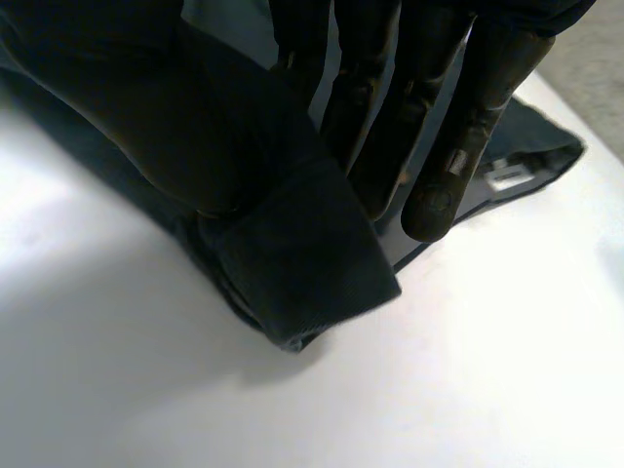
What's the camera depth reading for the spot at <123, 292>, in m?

0.120 m from the camera.

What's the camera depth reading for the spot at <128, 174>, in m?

0.142 m from the camera.

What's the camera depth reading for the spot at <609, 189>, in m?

0.456 m from the camera.

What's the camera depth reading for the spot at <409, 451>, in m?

0.139 m from the camera.

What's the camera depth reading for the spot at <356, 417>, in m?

0.136 m from the camera.

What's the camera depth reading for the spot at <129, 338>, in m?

0.114 m from the camera.

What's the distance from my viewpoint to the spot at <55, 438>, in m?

Depth: 0.094 m.

